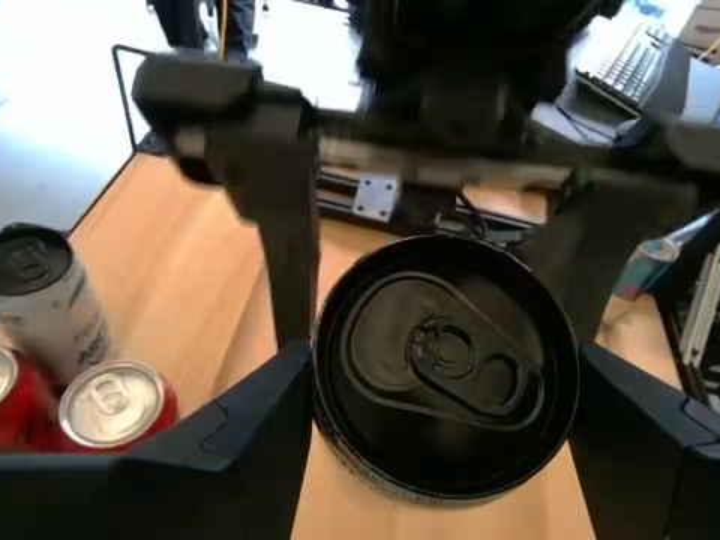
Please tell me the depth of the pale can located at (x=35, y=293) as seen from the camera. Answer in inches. The camera is 11.2 in from the pale can located at (x=35, y=293).
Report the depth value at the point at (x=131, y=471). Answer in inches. Looks like 1.6 in.
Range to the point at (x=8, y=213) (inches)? I'd say 66.3 in.
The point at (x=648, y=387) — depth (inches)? Roughly 3.0 in.
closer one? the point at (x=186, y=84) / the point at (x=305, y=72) The point at (x=186, y=84) is closer.
